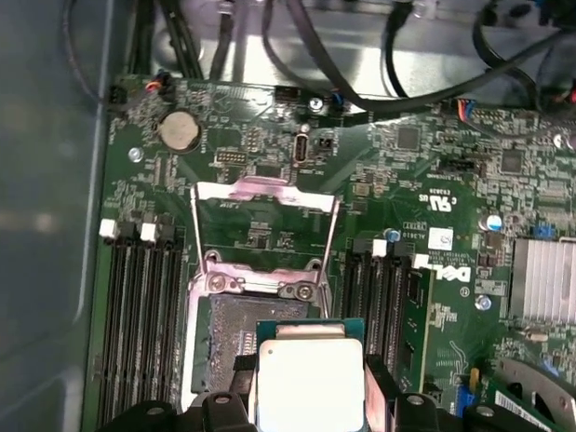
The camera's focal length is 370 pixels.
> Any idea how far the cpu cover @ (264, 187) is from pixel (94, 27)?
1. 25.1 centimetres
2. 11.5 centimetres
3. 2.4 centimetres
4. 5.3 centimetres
2. 11.5 centimetres
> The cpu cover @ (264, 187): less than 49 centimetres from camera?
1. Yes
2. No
1. Yes
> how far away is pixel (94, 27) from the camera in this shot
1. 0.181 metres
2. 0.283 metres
1. 0.181 metres
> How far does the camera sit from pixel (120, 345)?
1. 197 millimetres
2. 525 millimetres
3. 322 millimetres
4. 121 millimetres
1. 197 millimetres
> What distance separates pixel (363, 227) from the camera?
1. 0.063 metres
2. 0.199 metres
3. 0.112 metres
2. 0.199 metres
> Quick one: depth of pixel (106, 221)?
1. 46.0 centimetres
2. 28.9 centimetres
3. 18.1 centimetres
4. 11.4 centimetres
3. 18.1 centimetres
